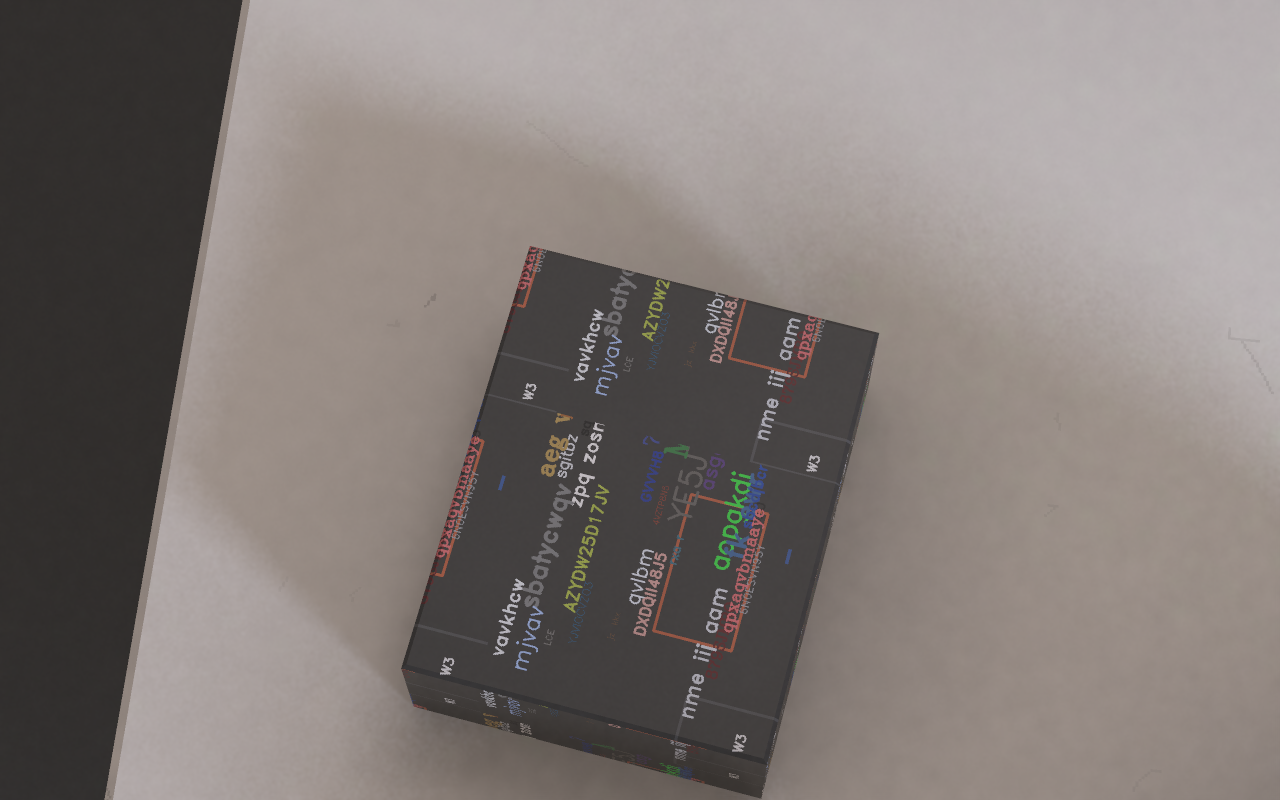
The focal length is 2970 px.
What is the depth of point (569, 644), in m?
0.53
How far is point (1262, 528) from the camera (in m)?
0.56
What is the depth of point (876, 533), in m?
0.56
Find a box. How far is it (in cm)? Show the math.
Pixel: (641, 521)
Endpoints: (577, 749), (697, 288)
Size in the image = sqrt((697 - 577)^2 + (749 - 288)^2) = 476 px
Real size: about 8.7 cm
Distance from the camera = focal length * real size / size in the image = 2970 * 8.7 / 476 = 54.3 cm
